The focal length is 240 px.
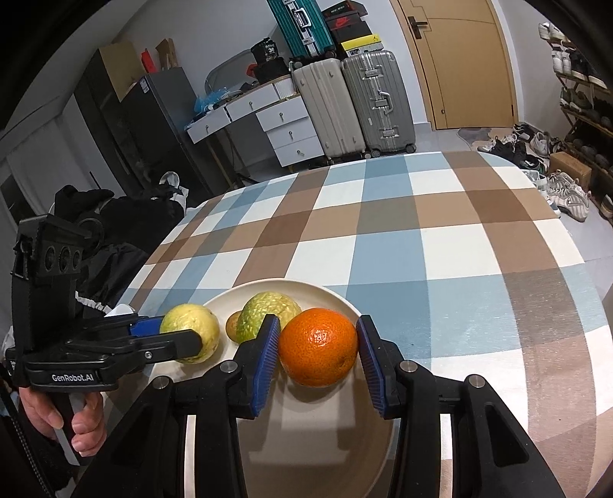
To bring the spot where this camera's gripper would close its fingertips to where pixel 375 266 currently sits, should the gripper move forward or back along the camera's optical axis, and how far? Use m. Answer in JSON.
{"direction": "forward", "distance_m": 0.072}

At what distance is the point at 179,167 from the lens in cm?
172.2

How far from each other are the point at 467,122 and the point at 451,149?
627mm

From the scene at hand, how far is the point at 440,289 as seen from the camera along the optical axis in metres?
0.162

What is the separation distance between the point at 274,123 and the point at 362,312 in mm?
1651

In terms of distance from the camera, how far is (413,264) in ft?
0.614

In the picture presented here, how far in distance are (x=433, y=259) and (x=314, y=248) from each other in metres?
0.121

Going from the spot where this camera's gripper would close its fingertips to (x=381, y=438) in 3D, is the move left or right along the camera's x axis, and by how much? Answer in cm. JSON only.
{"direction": "right", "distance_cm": 3.0}

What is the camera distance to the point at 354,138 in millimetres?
1414

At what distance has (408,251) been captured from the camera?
199 mm

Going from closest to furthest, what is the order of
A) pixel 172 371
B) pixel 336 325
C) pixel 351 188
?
pixel 336 325 → pixel 172 371 → pixel 351 188

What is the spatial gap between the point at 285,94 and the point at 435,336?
5.523ft

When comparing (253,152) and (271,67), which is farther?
(253,152)

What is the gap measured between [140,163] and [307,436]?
280.7 centimetres

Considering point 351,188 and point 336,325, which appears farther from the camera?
point 351,188

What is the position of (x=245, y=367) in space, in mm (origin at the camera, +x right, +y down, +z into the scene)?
(-28, 39, 81)

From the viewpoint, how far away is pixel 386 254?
0.676ft

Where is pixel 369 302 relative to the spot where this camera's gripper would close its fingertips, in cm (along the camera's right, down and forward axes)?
(3.8, -0.8, 4.9)

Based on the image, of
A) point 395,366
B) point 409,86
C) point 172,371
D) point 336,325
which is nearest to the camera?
point 395,366

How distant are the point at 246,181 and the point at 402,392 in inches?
88.59

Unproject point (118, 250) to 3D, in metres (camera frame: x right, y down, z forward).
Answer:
(-0.584, -0.042, 0.503)

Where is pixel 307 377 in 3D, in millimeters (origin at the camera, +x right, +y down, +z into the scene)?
(-5, 55, 106)

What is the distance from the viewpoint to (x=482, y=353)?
115mm

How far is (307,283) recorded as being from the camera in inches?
6.79

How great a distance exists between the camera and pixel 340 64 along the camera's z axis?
3.546ft

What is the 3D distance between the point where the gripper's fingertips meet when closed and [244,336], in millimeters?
49
